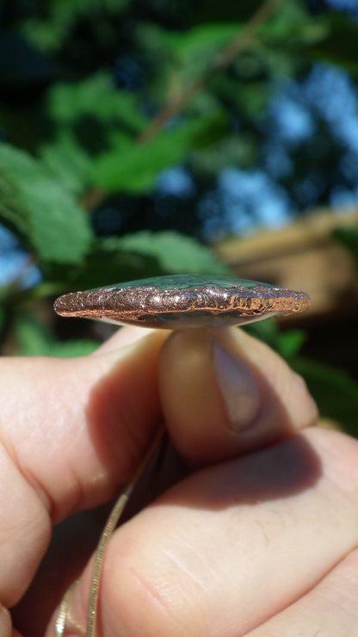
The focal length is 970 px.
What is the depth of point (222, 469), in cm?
20.5
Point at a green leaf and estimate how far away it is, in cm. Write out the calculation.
Pixel: (138, 260)
Endpoints: (45, 272), (210, 251)
Apparent size = sqrt((210 - 45)^2 + (272 - 251)^2) = 166 px
Real size: about 3.8 cm
Depth = focal length * real size / apparent size = 970 * 3.8 / 166 = 22.2 cm
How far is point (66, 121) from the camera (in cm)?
32.4
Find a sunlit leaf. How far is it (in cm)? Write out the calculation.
Pixel: (153, 155)
Endpoints: (95, 179), (225, 122)
Apparent size = sqrt((225 - 95)^2 + (179 - 122)^2) = 142 px
Real size: about 4.3 cm
Depth = focal length * real size / apparent size = 970 * 4.3 / 142 = 29.4 cm
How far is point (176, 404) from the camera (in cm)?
19.9
